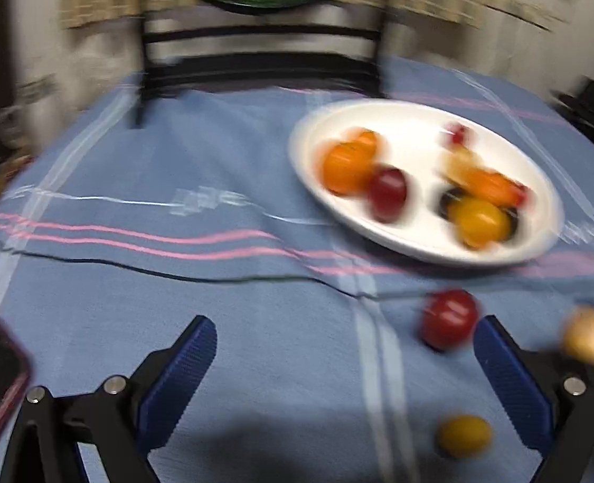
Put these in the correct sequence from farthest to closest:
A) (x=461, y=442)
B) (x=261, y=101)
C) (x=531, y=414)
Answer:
(x=261, y=101)
(x=461, y=442)
(x=531, y=414)

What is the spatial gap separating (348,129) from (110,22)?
111.2 centimetres

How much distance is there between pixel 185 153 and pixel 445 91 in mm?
417

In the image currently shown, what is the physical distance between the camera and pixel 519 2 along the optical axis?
0.732 meters

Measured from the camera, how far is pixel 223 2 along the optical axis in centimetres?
33.7

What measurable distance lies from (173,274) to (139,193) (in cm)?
10.4

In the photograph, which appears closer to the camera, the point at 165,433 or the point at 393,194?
the point at 165,433

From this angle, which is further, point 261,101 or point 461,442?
point 261,101

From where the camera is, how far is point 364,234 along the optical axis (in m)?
0.219

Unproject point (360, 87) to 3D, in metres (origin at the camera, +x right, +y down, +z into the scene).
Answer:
(0.095, -0.240, 0.460)

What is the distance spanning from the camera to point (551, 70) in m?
0.891

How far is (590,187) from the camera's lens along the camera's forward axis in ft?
0.967

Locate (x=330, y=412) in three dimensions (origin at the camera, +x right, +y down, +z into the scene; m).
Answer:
(0.015, 0.090, 0.153)

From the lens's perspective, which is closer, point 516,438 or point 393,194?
point 516,438

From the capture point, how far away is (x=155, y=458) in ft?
0.423

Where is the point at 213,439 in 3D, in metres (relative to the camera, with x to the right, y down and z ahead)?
(-0.046, 0.101, 0.141)

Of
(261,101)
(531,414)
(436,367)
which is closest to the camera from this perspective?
(531,414)

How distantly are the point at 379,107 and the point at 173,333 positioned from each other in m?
0.316

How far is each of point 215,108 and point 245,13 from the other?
0.138 meters

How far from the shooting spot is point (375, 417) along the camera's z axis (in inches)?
5.93

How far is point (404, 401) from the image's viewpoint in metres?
0.156

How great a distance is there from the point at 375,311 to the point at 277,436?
9.7 cm

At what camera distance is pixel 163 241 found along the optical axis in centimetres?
23.1
